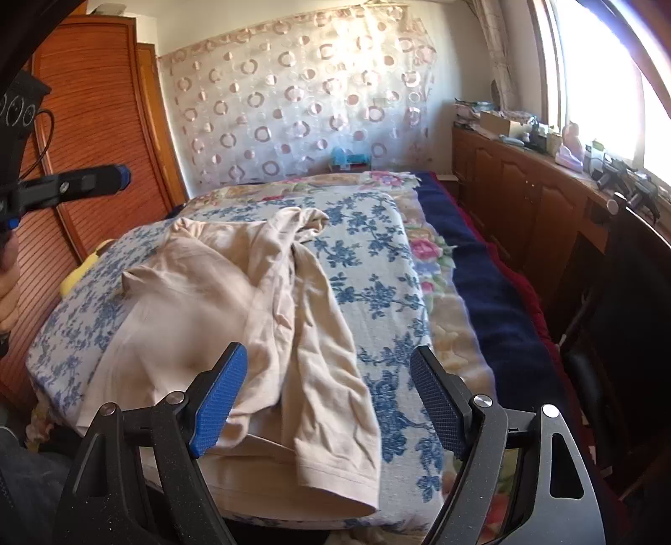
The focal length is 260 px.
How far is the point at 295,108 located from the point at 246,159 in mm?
622

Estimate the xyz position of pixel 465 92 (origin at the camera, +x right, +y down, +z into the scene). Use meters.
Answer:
(1.146, -1.545, 1.512)

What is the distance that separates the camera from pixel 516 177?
105.1cm

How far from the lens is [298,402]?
0.154 metres

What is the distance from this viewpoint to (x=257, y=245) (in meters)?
0.271

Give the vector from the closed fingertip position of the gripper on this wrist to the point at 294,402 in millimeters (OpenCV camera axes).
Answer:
(-24, 45, 26)

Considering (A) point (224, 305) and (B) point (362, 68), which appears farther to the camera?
(B) point (362, 68)

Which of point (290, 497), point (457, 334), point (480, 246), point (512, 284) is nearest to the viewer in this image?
point (290, 497)

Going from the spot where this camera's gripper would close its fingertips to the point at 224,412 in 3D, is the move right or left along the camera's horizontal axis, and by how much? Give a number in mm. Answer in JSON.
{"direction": "left", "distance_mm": 40}

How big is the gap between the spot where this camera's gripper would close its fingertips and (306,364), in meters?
0.054

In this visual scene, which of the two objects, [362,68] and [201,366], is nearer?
[201,366]

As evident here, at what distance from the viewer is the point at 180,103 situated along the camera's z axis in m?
1.641

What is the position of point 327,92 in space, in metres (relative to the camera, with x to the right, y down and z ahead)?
(-0.008, -1.461, 1.650)

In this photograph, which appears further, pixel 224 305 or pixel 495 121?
pixel 495 121

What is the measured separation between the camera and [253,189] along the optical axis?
1.429m

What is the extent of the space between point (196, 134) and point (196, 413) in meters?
2.508

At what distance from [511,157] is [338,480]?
5.175 feet

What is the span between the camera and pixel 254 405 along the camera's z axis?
0.472 feet

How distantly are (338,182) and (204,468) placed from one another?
4.450ft

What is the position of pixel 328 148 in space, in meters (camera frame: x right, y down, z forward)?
(-0.002, -1.071, 1.954)

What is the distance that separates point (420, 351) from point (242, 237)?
0.900ft

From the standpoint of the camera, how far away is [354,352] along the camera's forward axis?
197mm

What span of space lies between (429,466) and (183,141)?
8.688 feet

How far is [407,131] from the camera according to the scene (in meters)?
1.769

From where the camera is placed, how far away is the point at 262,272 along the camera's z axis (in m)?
0.247

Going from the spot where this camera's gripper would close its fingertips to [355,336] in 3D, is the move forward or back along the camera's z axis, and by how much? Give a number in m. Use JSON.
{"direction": "forward", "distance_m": 0.084}

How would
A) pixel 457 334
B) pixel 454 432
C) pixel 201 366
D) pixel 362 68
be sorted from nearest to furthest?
pixel 454 432, pixel 201 366, pixel 457 334, pixel 362 68
